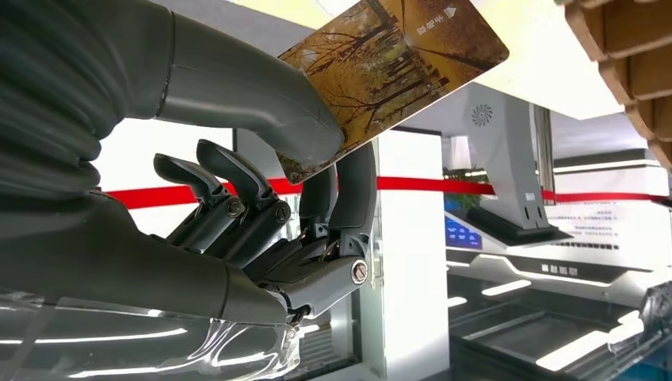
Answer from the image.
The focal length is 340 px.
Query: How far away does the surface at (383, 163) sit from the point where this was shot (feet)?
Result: 11.9 feet.
